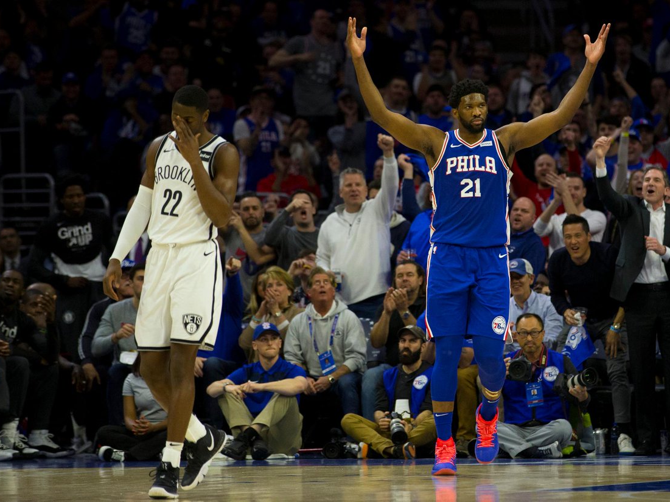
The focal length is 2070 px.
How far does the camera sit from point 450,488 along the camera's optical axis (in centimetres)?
1145

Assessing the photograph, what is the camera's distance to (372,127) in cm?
2625

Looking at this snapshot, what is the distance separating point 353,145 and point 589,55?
12511 millimetres

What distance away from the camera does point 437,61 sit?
29.5 metres

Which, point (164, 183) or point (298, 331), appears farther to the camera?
point (298, 331)

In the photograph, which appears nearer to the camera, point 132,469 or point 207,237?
point 207,237

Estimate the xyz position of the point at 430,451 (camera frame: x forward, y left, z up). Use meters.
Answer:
(18.69, -0.86, -1.81)

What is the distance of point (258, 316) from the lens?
20.7 m

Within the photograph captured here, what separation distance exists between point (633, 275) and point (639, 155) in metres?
5.23

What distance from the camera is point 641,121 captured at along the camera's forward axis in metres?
24.0

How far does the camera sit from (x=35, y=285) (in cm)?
2237

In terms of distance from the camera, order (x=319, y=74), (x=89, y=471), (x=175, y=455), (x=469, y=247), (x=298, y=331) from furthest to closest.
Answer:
(x=319, y=74), (x=298, y=331), (x=89, y=471), (x=469, y=247), (x=175, y=455)

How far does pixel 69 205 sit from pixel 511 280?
20.3 feet

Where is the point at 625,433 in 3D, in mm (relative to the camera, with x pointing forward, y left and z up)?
(18788, -2634, -1654)

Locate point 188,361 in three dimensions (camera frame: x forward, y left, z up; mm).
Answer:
(11568, 816, -617)

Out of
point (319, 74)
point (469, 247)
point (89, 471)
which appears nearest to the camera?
point (469, 247)

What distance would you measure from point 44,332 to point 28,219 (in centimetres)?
640

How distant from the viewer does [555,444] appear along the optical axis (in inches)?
697

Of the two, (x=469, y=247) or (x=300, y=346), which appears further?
(x=300, y=346)

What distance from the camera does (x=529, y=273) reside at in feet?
65.4

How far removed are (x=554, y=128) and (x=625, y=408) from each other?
18.7ft

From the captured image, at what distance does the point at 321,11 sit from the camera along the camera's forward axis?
2987 cm

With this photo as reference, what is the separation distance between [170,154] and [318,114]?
1771 centimetres
